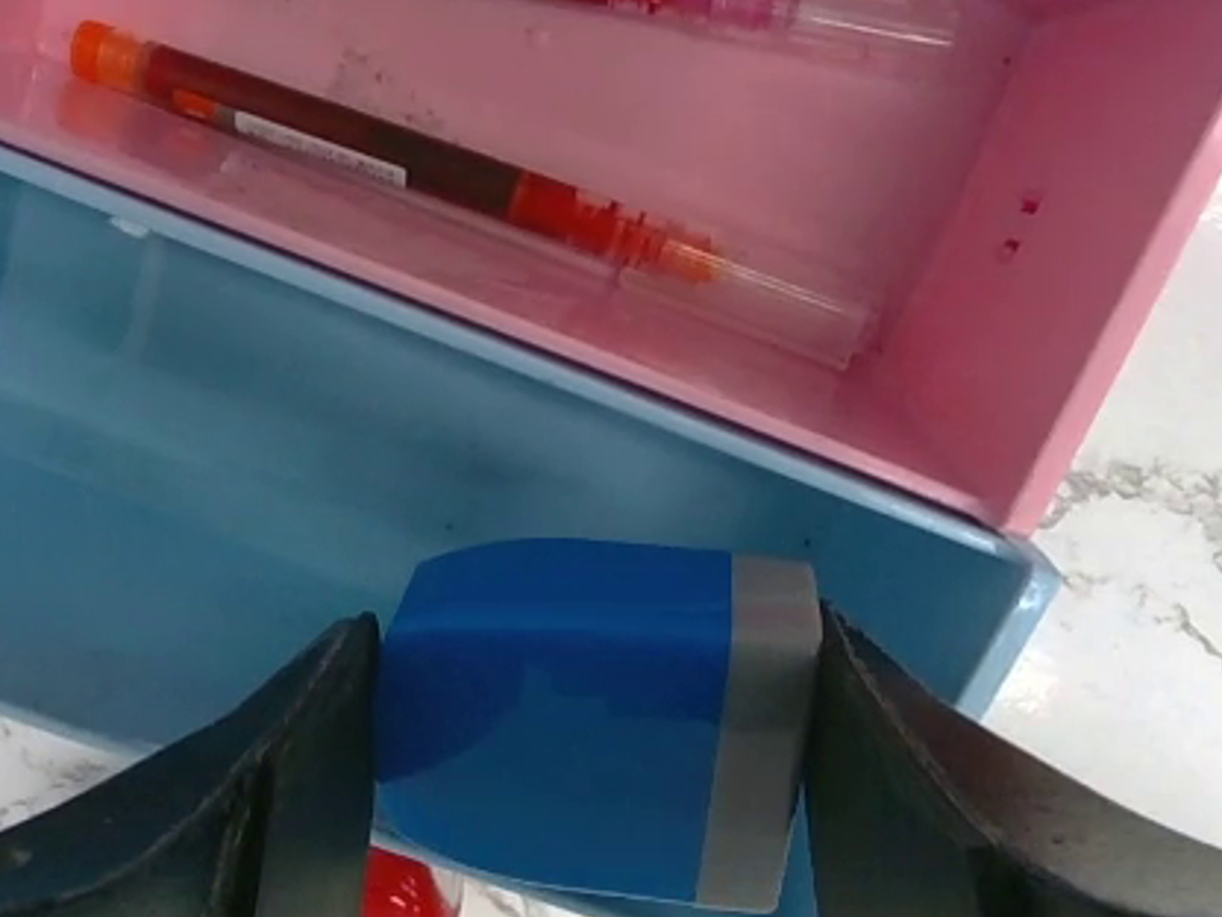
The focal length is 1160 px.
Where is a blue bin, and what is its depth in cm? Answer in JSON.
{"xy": [45, 448], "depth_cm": 21.5}
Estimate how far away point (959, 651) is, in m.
0.153
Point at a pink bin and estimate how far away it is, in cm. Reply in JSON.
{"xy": [1011, 195], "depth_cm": 17.7}
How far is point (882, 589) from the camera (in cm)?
18.5
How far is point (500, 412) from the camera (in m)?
0.213
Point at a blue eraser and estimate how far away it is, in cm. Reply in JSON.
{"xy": [594, 703], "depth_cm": 13.0}
